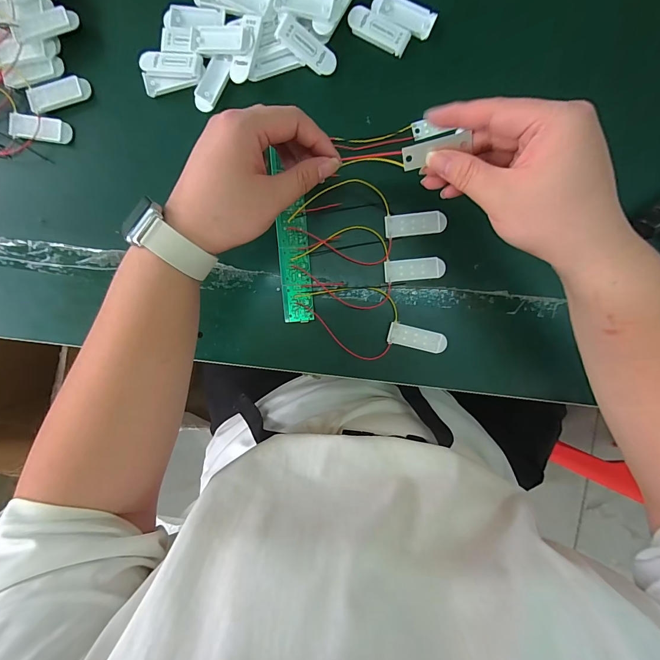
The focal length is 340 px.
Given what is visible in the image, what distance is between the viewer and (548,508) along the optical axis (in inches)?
47.85

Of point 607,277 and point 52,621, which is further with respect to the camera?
point 607,277

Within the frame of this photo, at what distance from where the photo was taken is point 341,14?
11.94 inches

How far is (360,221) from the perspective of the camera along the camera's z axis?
329 millimetres

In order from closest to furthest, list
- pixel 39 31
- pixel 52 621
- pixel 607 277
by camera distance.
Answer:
1. pixel 52 621
2. pixel 607 277
3. pixel 39 31

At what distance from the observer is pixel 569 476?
1175mm

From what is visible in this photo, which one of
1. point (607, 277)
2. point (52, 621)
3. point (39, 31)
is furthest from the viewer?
point (39, 31)

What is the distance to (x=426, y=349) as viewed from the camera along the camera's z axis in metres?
0.336

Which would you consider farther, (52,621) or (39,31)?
(39,31)

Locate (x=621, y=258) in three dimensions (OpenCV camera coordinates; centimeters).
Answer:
(17.2, -4.2, 20.8)

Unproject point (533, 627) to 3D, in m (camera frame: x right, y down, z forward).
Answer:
(0.104, 0.154, 0.175)

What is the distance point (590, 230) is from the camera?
0.202 meters

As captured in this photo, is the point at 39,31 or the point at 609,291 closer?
the point at 609,291

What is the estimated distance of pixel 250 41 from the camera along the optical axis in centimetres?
30.0

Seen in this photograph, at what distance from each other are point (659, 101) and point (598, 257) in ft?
0.798

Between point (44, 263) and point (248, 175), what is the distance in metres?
0.269

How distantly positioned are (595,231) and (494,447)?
296 millimetres

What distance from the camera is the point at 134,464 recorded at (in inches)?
9.02

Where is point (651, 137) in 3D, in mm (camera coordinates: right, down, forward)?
(287, -173, 319)

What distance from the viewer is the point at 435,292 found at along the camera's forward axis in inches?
13.19

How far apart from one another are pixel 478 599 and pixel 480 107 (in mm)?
296

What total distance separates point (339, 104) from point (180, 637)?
1.316 feet

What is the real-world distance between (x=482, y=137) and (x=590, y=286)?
0.396 ft
